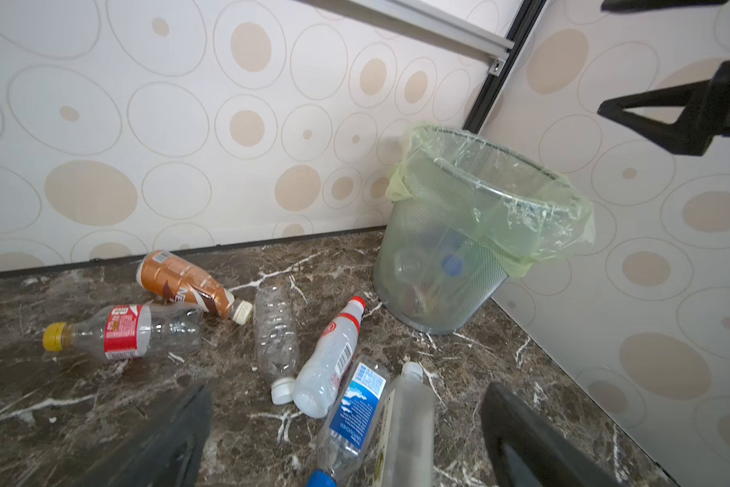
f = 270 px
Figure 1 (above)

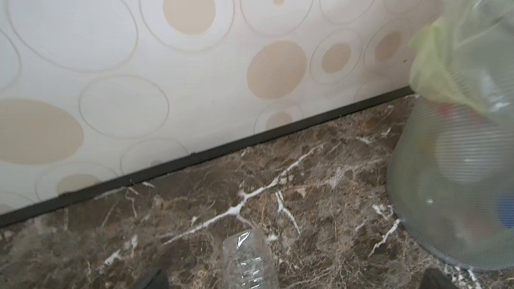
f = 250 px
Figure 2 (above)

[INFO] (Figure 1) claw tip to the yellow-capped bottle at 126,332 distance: 346 millimeters.
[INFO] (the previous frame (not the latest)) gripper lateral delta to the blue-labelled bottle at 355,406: Right: 14 millimeters.
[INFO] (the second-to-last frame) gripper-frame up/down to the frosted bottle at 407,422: Down: 240 millimeters.
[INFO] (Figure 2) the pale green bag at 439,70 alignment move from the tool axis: Right: 137 millimeters, up: 36 millimeters.
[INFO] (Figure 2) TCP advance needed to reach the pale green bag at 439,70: 171 millimeters.
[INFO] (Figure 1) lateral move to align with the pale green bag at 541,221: Right: 235 millimeters.
